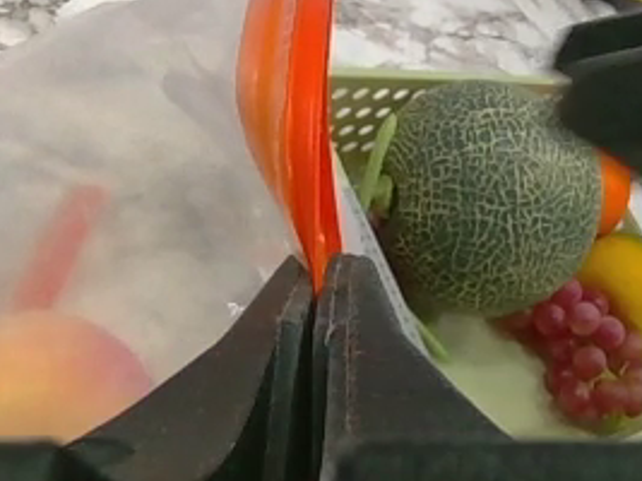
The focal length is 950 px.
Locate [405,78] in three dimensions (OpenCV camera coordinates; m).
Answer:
(0.042, -0.080, 0.460)

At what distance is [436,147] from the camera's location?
42.8 centimetres

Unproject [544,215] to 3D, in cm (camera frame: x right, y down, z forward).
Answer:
(10.2, -1.2, 42.7)

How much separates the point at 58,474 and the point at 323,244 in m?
0.10

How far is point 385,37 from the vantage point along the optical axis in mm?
632

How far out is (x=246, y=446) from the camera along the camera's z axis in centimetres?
7.8

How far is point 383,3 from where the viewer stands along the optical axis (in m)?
0.65

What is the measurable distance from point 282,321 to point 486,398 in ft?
1.35

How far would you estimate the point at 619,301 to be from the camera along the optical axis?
21.34 inches

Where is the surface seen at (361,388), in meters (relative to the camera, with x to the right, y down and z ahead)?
(0.004, 0.014, 0.092)

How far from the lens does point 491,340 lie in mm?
533

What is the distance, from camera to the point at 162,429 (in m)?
0.08

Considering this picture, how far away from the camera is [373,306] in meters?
0.12

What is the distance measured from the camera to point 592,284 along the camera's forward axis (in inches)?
21.50
